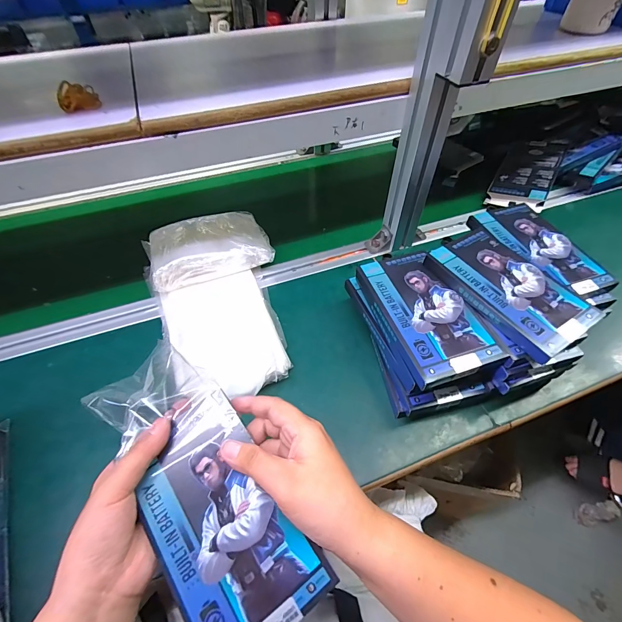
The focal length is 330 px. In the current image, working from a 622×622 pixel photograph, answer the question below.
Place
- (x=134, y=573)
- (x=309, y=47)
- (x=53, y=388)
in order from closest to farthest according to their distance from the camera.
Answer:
(x=134, y=573) → (x=53, y=388) → (x=309, y=47)

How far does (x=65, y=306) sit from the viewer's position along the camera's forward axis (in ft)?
1.758

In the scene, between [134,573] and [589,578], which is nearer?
[134,573]

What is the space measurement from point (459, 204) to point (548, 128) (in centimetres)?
30.3

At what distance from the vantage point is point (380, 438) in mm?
362

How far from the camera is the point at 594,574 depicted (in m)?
0.854

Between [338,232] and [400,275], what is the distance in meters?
0.207

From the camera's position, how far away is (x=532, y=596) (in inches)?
8.86

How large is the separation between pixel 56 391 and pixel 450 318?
0.489 m

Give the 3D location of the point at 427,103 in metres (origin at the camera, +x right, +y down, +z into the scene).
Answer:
(0.132, -0.233, 0.367)

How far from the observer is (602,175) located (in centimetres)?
62.2

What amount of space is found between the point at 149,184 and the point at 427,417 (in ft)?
2.277

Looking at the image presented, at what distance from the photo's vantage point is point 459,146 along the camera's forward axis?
675mm

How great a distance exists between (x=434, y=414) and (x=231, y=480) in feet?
0.787

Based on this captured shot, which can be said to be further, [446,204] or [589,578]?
[589,578]

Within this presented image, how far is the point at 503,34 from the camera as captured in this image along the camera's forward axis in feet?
0.963

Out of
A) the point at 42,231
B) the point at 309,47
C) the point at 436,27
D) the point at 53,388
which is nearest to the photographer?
the point at 436,27

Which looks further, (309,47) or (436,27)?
(309,47)

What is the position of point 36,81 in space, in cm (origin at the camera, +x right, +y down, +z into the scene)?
(-44.6, -37.2, 52.9)

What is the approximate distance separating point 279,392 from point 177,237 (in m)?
0.279

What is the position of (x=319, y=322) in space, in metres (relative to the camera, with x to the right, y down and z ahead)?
(0.012, 0.016, 0.456)

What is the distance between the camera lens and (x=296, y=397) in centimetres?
39.0

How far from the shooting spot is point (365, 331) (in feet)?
1.450
